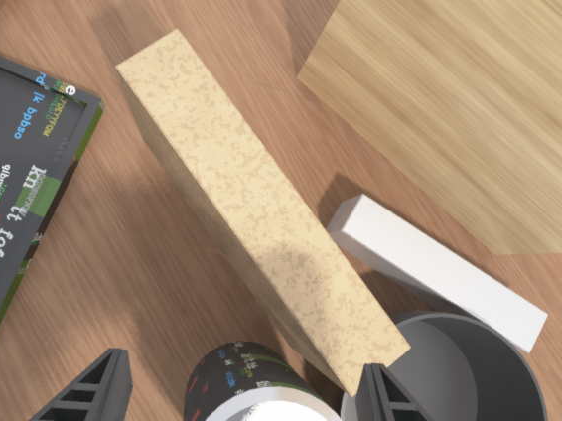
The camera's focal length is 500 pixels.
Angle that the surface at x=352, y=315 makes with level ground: 0°
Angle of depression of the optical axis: 78°
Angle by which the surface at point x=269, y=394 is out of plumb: 45°
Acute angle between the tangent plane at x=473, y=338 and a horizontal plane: 83°
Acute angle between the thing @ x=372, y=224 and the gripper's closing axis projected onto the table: 29°
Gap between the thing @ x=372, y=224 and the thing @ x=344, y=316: 0.027 m
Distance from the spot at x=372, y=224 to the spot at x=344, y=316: 0.098 m
